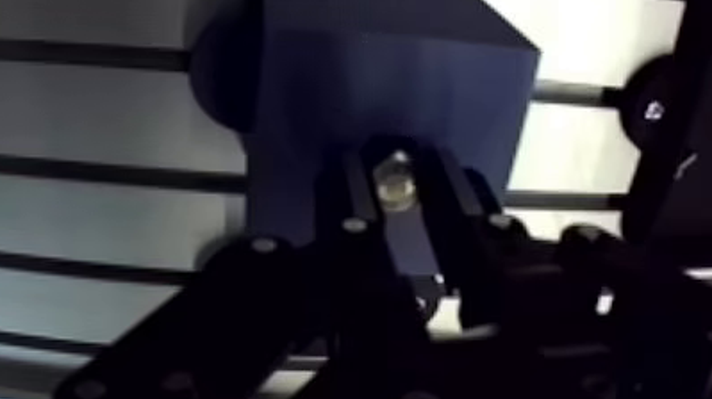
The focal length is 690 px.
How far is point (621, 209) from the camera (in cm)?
28.3
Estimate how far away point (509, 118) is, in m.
0.184
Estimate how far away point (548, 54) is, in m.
0.249
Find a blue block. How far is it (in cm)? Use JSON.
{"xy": [395, 59], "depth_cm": 17.6}
